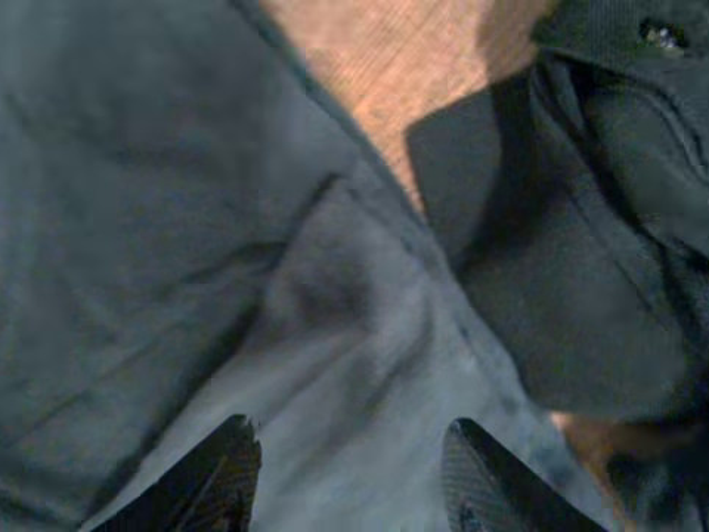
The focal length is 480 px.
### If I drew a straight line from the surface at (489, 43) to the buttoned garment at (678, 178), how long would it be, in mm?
around 77 millimeters

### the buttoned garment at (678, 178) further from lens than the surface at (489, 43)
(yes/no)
no

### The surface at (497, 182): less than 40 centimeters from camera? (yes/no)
yes

